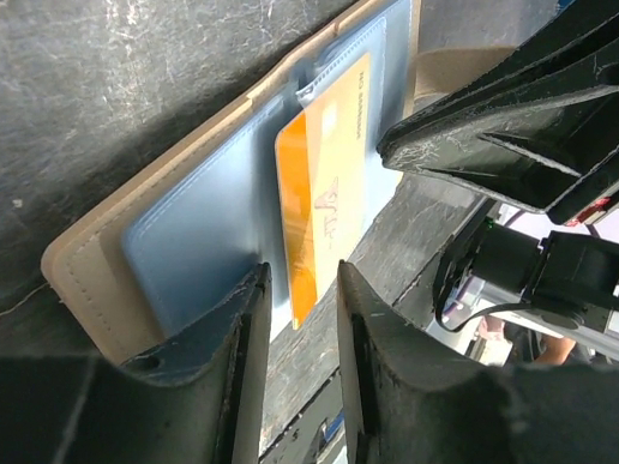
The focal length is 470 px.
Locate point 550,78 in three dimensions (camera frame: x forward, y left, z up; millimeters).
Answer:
(162, -85, 54)

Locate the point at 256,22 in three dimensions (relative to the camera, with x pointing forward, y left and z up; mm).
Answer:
(112, 13, 51)

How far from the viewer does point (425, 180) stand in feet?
0.953

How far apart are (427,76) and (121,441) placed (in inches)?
7.92

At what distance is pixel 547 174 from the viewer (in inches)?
7.74

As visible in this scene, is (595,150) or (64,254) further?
(595,150)

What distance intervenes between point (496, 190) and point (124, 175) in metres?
0.152

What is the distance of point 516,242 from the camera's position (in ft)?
1.556

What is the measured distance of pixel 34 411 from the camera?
0.104ft

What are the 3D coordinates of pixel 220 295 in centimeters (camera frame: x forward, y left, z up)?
(13.2, 2.5, -1.8)

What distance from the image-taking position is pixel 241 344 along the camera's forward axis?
92 mm

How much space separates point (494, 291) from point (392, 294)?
0.218 meters

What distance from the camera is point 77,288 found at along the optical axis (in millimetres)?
93

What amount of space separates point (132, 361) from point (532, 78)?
0.535 ft

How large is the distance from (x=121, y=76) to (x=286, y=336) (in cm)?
14.0

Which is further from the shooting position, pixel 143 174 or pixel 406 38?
pixel 406 38

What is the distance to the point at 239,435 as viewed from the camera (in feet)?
0.258

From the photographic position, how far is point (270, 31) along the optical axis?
0.386 feet

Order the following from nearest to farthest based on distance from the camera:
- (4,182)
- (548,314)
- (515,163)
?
(4,182)
(515,163)
(548,314)

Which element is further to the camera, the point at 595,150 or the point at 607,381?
the point at 595,150

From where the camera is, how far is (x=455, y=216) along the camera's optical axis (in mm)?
417

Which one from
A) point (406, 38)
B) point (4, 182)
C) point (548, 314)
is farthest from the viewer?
point (548, 314)
